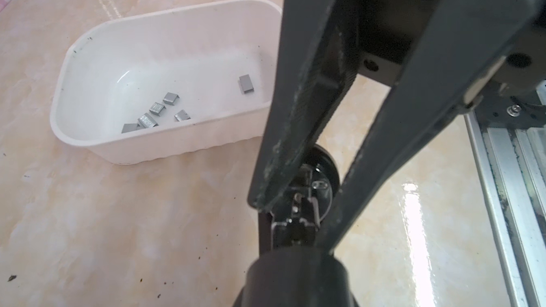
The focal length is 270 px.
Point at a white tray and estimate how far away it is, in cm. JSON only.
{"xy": [186, 52], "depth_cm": 36.7}
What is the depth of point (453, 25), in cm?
6.5
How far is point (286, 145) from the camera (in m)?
0.086
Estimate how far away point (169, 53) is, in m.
0.362
